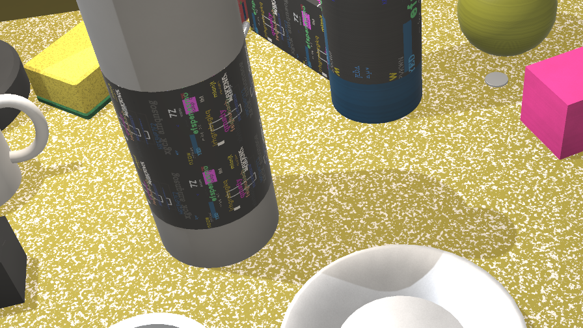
Operator: Is the distance from the camera to the coin at (496,79) smaller than the distance from the camera to the point at (219,299)?
Robot: no
Operator: the point at (219,128) or the point at (578,49) nearer to camera
Robot: Looks like the point at (219,128).
Operator: Please compute the straight-line distance between the coin at (496,79) and the point at (219,128). Measure in cm.
Robot: Estimated: 28.6 cm.
Operator: Say the depth of the point at (17,96). Measure in cm.
Robot: Close to 58.9 cm.
Operator: What's the as-the-crow-flies distance from the point at (75,311) to the point at (219,299) in cm?
Robot: About 9.9 cm apart.
Operator: Looking at this photo, what's the depth of the point at (75,311) in cm?
Robot: Roughly 53.1 cm from the viewpoint.
